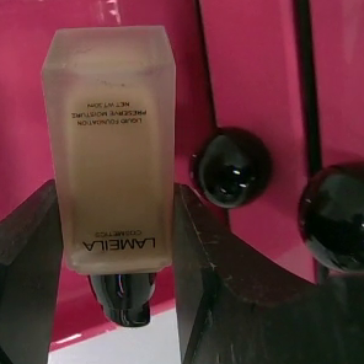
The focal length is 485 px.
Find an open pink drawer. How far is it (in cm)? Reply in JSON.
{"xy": [9, 25], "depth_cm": 22.0}
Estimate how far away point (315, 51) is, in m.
0.143
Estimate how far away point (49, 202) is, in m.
0.122
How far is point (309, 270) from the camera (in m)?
0.174
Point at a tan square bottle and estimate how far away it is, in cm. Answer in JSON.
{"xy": [108, 142], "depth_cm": 12.1}
